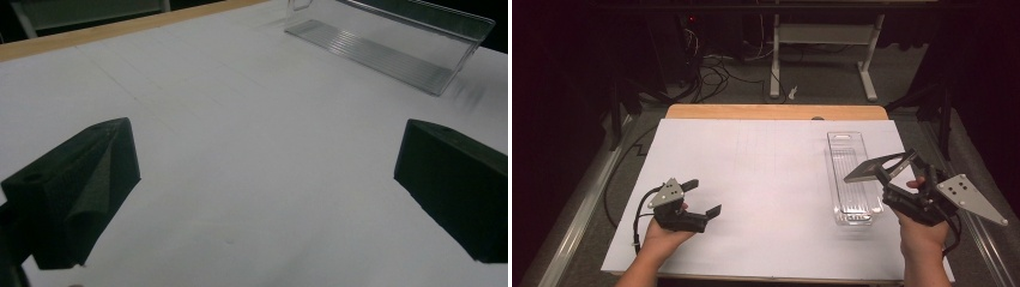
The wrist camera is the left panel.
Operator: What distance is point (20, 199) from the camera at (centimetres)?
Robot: 5.3 centimetres
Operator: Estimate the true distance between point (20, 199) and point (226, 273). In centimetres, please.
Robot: 18.7 centimetres
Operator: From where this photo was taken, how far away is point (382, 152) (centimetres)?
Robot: 32.4 centimetres
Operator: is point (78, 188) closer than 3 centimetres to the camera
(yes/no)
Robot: no
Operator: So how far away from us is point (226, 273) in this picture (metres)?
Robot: 0.212 metres
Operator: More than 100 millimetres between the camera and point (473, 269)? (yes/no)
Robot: yes
